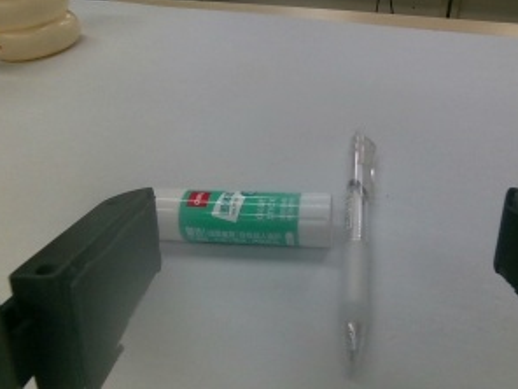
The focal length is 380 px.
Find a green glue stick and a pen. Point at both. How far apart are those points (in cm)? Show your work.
Green glue stick: at (226, 218), depth ≈ 17.5 cm
Pen: at (361, 190), depth ≈ 20.8 cm
Offset in the image plane ≈ 6.9 cm
Depth offset = 20.8 - 17.5 = 3.3 cm
Straight-line distance = √(offset in the image plane² + depth offset²) = √(6.9² + 3.3²) = 7.6 cm
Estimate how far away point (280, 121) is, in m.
0.272
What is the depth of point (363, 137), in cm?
24.7
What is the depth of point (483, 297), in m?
0.154
